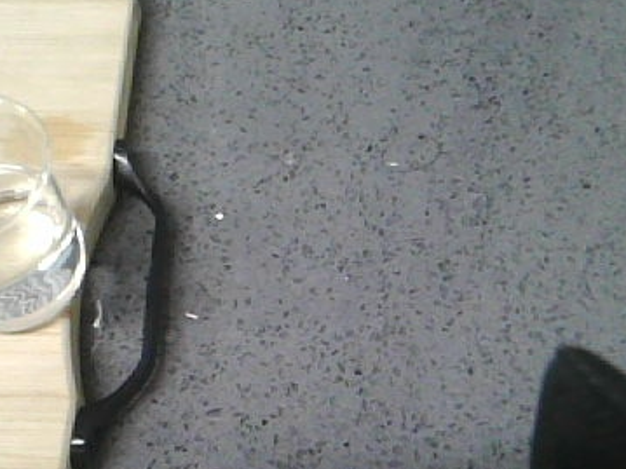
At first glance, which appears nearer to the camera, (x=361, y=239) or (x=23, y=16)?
(x=361, y=239)

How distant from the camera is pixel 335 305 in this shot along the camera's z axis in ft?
0.946

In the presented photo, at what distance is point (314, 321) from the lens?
0.285m

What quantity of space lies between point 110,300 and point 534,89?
180 millimetres

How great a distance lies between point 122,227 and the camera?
0.301 meters

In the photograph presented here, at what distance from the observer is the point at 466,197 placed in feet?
1.021

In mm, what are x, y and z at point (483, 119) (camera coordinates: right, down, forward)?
(65, -44, 329)

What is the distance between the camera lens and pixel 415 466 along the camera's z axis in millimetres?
263

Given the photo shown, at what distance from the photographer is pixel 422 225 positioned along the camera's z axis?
1.000 ft

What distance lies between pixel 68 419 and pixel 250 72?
0.156 meters

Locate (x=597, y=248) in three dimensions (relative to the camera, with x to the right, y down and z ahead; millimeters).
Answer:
(97, 4, 302)

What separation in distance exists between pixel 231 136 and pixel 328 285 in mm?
72

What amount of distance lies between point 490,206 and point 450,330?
0.051 m

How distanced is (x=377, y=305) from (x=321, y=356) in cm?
2.6

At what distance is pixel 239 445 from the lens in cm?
26.4

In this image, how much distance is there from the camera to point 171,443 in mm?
264

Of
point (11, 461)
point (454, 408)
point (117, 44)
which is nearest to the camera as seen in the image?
point (11, 461)

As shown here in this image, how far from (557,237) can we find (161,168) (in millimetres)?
144

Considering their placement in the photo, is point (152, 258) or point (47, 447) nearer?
point (47, 447)

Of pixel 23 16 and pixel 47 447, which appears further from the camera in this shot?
pixel 23 16

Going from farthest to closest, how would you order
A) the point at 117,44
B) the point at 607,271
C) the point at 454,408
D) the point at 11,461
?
the point at 117,44, the point at 607,271, the point at 454,408, the point at 11,461

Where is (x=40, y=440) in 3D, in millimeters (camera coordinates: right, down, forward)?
(-78, 59, 244)

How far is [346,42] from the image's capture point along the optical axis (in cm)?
34.7
